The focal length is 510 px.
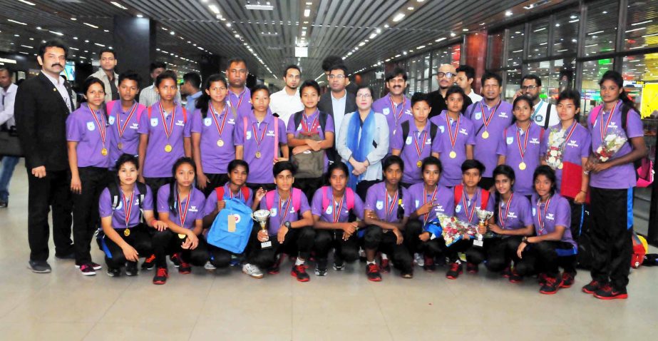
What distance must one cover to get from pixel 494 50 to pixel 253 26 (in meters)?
6.01

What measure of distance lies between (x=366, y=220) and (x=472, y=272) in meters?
1.06

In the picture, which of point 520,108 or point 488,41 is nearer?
point 520,108

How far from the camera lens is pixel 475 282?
4.29 meters

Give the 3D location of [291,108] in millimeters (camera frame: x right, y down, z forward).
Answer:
(-385, -640, 5293)

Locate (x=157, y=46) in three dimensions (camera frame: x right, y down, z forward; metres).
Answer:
(-6.03, -4.39, 17.97)

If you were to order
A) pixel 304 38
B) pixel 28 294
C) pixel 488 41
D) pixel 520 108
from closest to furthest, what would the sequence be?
pixel 28 294 < pixel 520 108 < pixel 488 41 < pixel 304 38

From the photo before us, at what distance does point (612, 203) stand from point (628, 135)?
52cm

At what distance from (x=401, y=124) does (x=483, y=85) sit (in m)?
0.88

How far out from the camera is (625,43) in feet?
22.4

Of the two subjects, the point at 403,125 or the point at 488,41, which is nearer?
the point at 403,125

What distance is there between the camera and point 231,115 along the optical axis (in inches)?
184

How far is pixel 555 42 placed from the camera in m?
9.23

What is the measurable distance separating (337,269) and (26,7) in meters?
10.5

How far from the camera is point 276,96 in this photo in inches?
212

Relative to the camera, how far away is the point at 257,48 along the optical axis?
1869 cm

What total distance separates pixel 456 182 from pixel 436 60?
12558 millimetres

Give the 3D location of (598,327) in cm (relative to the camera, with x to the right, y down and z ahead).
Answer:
(178, 104, 337)

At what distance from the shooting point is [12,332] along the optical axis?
10.1ft

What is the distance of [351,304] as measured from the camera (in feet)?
12.0

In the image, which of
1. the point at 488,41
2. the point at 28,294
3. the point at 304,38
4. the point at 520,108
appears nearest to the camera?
the point at 28,294

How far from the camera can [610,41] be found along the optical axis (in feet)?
23.7

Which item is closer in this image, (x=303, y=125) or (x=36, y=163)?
(x=36, y=163)
